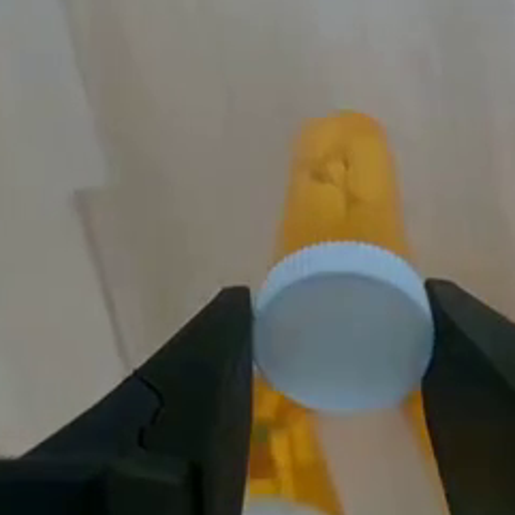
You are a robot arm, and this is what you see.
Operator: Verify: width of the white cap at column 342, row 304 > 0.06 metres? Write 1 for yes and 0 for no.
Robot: 0
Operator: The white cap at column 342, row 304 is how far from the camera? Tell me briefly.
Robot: The camera is separated from the white cap at column 342, row 304 by 9.3 centimetres.
